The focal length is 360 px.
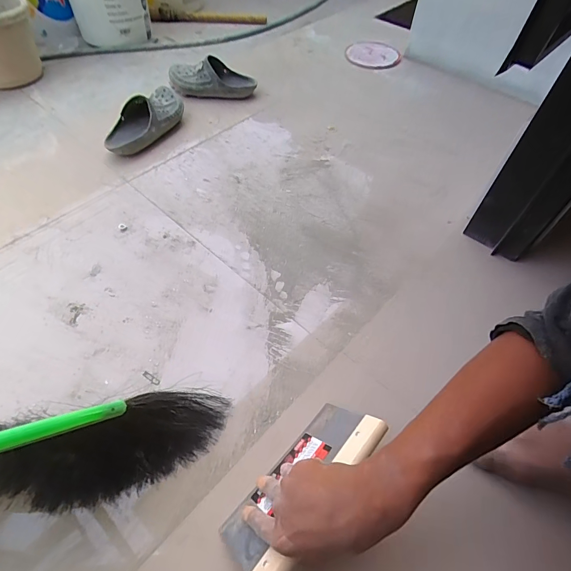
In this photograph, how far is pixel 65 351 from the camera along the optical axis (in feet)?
1.83

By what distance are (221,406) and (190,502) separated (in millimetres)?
119

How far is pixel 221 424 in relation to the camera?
496 mm

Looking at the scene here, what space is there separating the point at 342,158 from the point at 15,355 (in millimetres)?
747

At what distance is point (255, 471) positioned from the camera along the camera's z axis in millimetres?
444

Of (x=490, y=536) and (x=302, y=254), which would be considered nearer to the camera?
(x=490, y=536)

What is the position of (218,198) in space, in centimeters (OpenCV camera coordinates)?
(-14.2, -18.4, 76.0)

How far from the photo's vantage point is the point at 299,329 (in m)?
0.58

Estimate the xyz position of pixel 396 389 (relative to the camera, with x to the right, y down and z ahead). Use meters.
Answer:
(0.159, 0.150, 0.514)

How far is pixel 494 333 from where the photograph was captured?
1.215ft

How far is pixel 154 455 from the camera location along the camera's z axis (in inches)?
18.15

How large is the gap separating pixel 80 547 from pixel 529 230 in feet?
2.52

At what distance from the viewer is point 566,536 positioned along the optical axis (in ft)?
1.37

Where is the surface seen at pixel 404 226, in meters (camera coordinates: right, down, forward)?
(0.243, -0.121, 0.734)

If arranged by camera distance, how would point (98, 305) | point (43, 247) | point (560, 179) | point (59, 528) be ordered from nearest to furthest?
point (59, 528)
point (560, 179)
point (98, 305)
point (43, 247)

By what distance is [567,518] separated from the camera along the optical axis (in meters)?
0.42

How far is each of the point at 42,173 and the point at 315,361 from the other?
2.472ft

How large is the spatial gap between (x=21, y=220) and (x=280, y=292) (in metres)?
0.55

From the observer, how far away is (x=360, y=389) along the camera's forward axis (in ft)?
1.67

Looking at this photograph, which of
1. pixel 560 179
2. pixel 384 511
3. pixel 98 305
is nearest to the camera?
pixel 384 511

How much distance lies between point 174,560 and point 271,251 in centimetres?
47.2

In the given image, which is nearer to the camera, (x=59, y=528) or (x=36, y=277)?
(x=59, y=528)

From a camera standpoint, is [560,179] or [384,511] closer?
[384,511]
